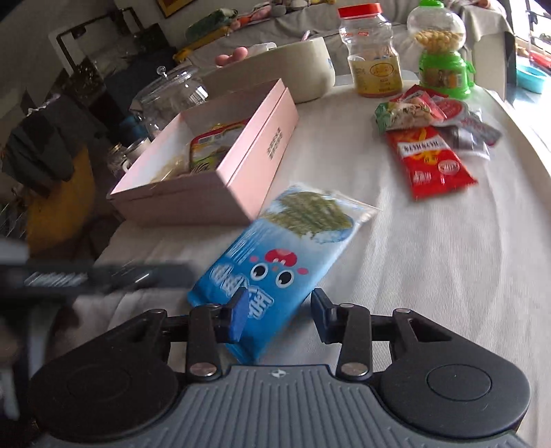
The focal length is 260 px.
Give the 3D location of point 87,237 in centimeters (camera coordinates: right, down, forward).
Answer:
(-142.0, 2.9, 151.9)

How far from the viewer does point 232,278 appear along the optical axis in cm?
16.6

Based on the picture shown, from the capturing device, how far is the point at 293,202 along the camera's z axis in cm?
19.1

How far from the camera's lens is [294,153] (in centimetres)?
29.4

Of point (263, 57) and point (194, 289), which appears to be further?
point (263, 57)

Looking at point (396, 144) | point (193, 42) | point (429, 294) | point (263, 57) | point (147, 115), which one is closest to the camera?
point (429, 294)

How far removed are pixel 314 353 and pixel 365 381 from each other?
10.0 centimetres

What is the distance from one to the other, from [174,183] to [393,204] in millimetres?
197

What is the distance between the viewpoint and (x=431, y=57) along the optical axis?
24.7 centimetres

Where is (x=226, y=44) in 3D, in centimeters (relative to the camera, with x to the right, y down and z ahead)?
(-44.6, -161.5, 173.0)

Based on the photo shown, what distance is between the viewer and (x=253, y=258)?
16.8 cm

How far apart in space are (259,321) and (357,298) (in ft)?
0.214

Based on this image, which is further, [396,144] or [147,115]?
[147,115]

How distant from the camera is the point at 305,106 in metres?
0.373

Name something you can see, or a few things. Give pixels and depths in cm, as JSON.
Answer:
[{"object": "green-white packet", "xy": [403, 114], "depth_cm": 23.2}, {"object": "green candy dispenser", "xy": [443, 52], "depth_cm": 23.0}, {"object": "red packet", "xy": [430, 162], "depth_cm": 20.0}, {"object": "beige container", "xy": [296, 69], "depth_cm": 33.8}, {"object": "red-lidded jar", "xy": [374, 52], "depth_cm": 28.0}, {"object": "pink box", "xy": [241, 172], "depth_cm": 22.5}]

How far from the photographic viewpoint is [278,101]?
28.8cm

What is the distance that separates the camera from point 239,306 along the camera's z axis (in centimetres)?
11.3

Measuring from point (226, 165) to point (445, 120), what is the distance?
231mm
